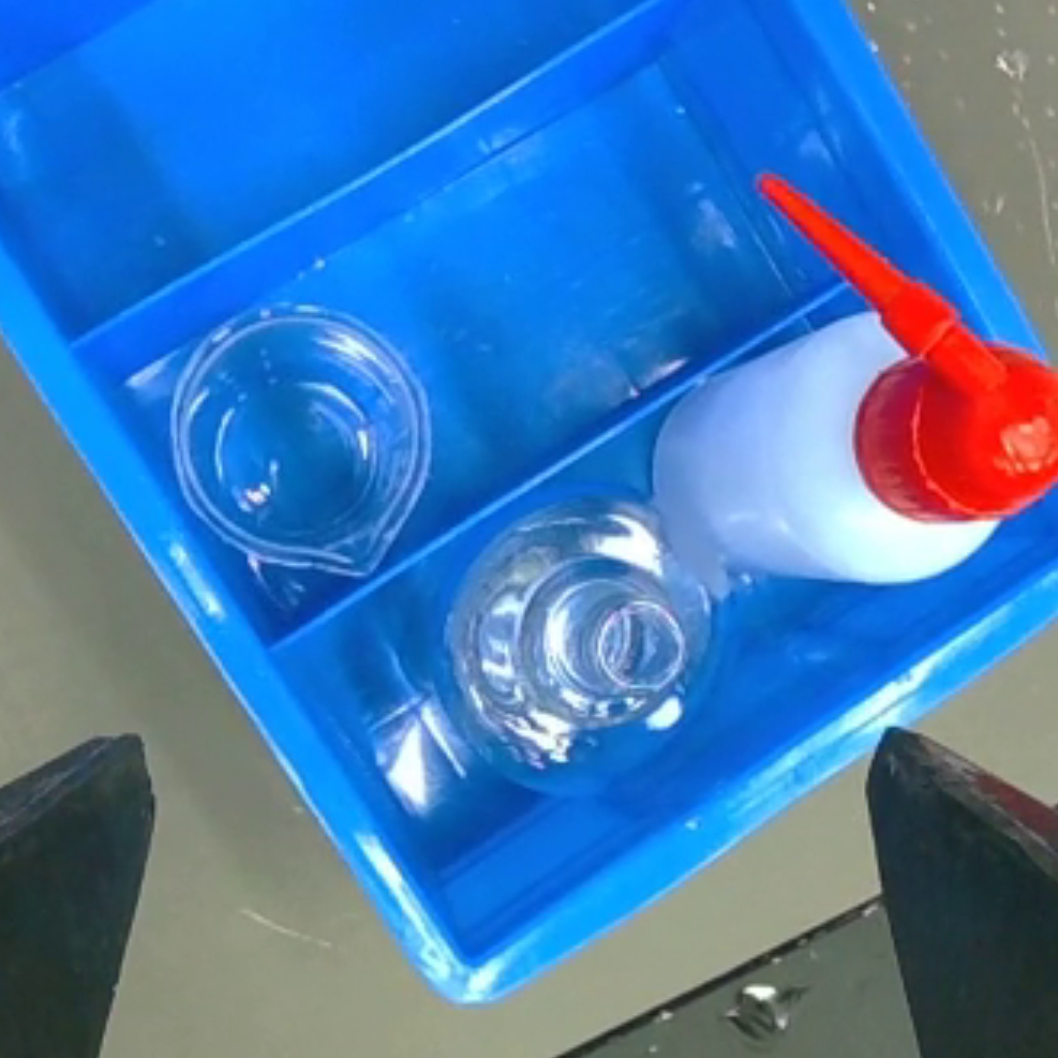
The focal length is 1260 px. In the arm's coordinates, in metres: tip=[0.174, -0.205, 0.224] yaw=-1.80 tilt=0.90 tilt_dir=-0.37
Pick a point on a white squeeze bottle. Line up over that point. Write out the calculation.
White squeeze bottle: pixel (860, 458)
Spot straight below the gripper: (390, 685)
Offset right in the picture ≈ 0.087 m
Offset up in the picture ≈ 0.050 m
Picture right, in the arm's axes = (cos(yaw), sin(yaw)) = (cos(-1.80), sin(-1.80)) = (-0.227, -0.974)
Picture up, in the arm's axes = (-sin(yaw), cos(yaw)) = (0.974, -0.227)
Move = offset right × picture right + offset up × picture up = 0.087 × (-0.227, -0.974) + 0.050 × (0.974, -0.227) = (0.029, -0.096) m
New position = tip + move = (0.174, -0.205) + (0.029, -0.096) = (0.203, -0.301) m
Length of the move = √(0.029² + (-0.096)²) = 0.100 m
Lined up before the move (within 0.02 m)? 0.100 ≥ 0.02, so no
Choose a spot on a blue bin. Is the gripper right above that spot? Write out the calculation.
Blue bin: pixel (438, 88)
Spot straight below the gripper: (390, 685)
Offset right in the picture ≈ 0.013 m
Offset up in the picture ≈ 0.167 m
Picture right, in the arm's axes = (cos(yaw), sin(yaw)) = (cos(-1.80), sin(-1.80)) = (-0.227, -0.974)
Picture up, in the arm's axes = (-sin(yaw), cos(yaw)) = (0.974, -0.227)
Move = offset right × picture right + offset up × picture up = 0.013 × (-0.227, -0.974) + 0.167 × (0.974, -0.227) = (0.160, -0.051) m
New position = tip + move = (0.174, -0.205) + (0.160, -0.051) = (0.334, -0.256) m
Length of the move = √(0.160² + (-0.051)²) = 0.168 m
Lined up (within 0.02 m)? 0.168 ≥ 0.02, so no
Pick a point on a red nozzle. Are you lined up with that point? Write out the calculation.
Red nozzle: pixel (969, 429)
Spot straight below the gripper: (390, 685)
Offset right in the picture ≈ 0.094 m
Offset up in the picture ≈ 0.052 m
Picture right, in the arm's axes = (cos(yaw), sin(yaw)) = (cos(-1.80), sin(-1.80)) = (-0.227, -0.974)
Picture up, in the arm's axes = (-sin(yaw), cos(yaw)) = (0.974, -0.227)
Move = offset right × picture right + offset up × picture up = 0.094 × (-0.227, -0.974) + 0.052 × (0.974, -0.227) = (0.029, -0.103) m
New position = tip + move = (0.174, -0.205) + (0.029, -0.103) = (0.203, -0.308) m
Length of the move = √(0.029² + (-0.103)²) = 0.107 m
Lined up (within 0.02 m)? 0.107 ≥ 0.02, so no
